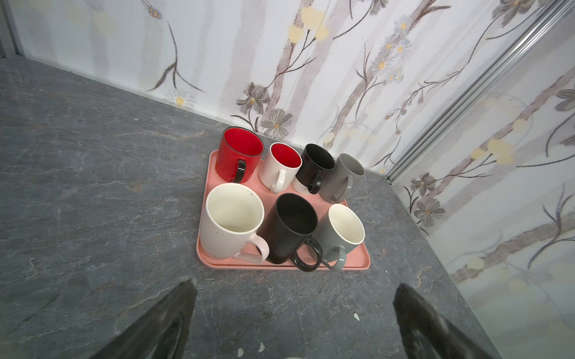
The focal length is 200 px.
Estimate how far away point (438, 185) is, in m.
0.77
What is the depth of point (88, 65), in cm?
47.1
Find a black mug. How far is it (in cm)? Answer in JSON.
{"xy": [296, 214], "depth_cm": 38.1}
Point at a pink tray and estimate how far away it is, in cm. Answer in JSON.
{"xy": [358, 262], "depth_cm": 46.4}
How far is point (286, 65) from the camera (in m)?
0.56
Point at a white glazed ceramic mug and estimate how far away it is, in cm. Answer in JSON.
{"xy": [232, 213], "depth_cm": 33.2}
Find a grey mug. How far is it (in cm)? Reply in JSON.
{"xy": [342, 177], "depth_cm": 50.5}
